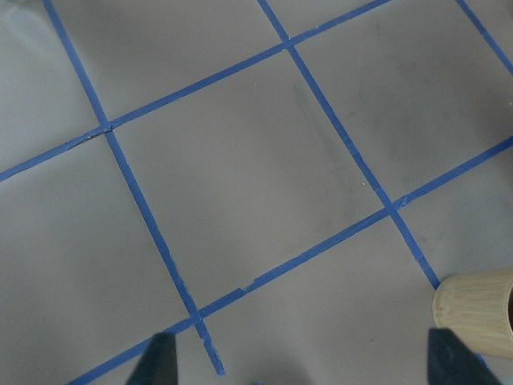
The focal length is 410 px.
Determine how far the end effector tips are from the bamboo cup at 499,309. Measure in centimetres. Answer: 24.1
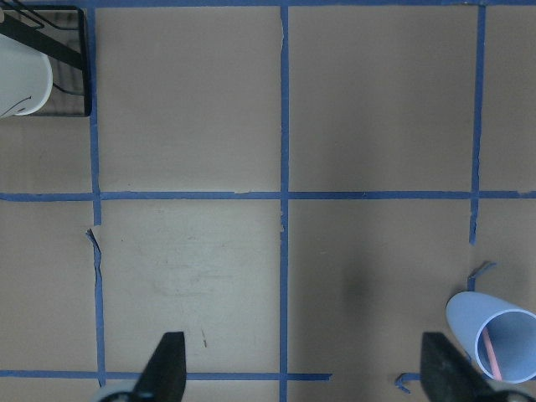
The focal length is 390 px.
Determine how far the end effector tips are from the blue cup at 473,311. Measure in centimetres. Answer: 36.9
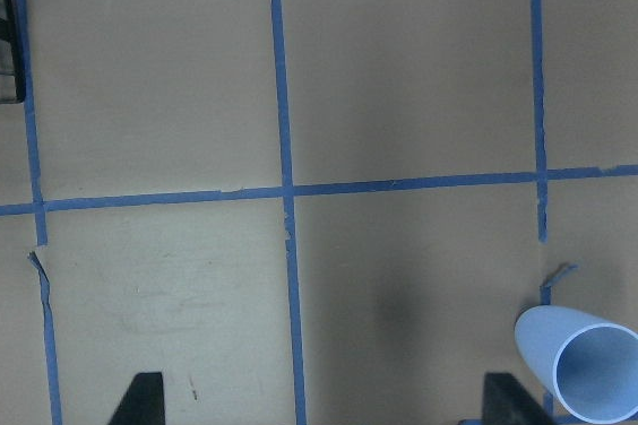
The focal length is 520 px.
Determine how far the end effector tips are from the blue cup at 582,354. Measure in centimetres. Answer: 42.9
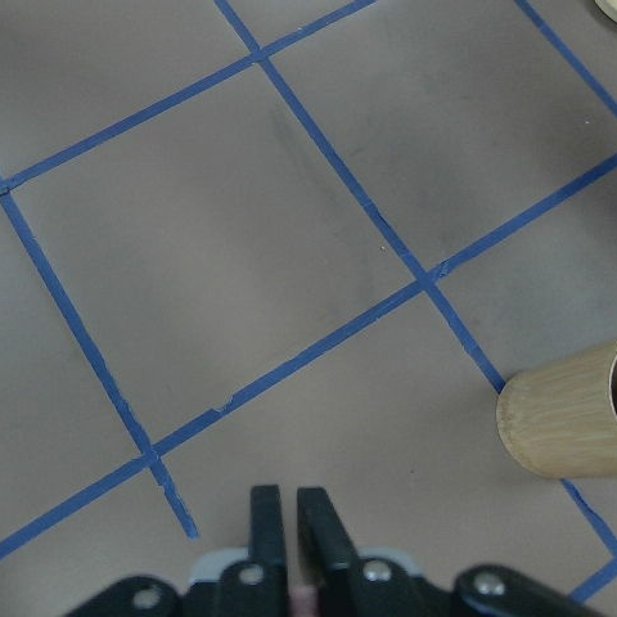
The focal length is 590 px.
Determine how far the end effector tips are from the bamboo cup at 576,417. Measure in centimetres. Answer: 25.3
